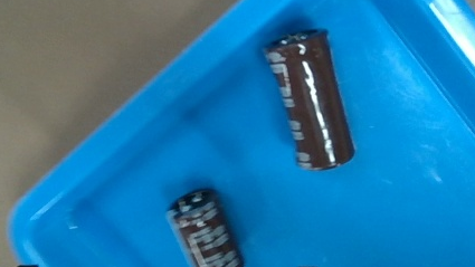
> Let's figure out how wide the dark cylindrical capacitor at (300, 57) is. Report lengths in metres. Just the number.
0.024
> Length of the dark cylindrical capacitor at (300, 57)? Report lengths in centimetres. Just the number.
6.2
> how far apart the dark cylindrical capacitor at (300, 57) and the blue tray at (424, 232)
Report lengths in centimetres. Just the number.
12.5
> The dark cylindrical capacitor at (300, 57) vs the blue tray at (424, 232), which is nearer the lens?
dark cylindrical capacitor
